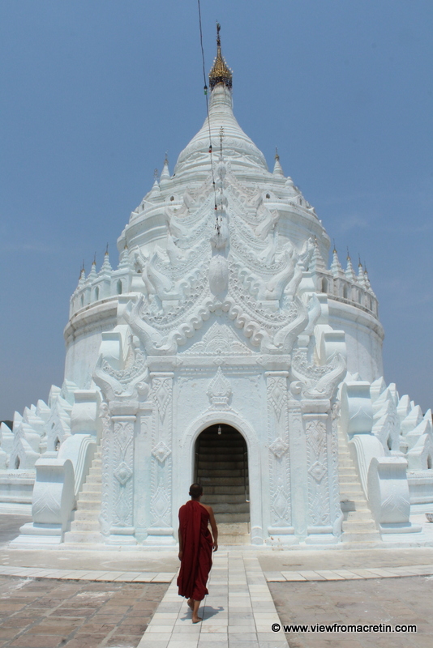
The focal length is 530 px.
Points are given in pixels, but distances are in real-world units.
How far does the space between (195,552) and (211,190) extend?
12.2m

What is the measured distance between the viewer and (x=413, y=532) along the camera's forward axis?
10523 millimetres

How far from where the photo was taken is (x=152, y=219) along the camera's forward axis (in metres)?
24.7

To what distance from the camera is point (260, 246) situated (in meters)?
15.5

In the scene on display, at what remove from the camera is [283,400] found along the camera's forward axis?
413 inches

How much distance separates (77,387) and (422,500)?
14301 mm

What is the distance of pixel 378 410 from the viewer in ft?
60.0

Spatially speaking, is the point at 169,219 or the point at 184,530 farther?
the point at 169,219

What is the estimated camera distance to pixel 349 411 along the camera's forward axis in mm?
12539

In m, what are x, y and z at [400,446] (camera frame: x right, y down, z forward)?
(6.54, 4.35, 18.72)

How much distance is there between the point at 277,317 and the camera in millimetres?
11141

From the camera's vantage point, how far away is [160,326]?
440 inches

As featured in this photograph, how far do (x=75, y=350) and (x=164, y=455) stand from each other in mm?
16409

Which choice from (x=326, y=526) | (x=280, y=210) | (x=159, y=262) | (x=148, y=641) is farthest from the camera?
(x=280, y=210)

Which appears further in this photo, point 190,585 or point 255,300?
point 255,300

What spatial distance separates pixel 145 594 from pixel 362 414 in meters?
7.27

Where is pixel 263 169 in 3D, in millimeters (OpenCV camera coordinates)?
(2490, -8109, 27734)

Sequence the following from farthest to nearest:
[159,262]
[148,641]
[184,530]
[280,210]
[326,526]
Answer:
[280,210] > [159,262] > [326,526] > [184,530] > [148,641]

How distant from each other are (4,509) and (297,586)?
46.3 ft

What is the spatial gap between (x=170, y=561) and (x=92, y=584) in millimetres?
1881

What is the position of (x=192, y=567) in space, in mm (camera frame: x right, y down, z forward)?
(-262, 2672, 5793)

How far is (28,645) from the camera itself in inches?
200

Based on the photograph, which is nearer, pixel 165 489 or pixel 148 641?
pixel 148 641
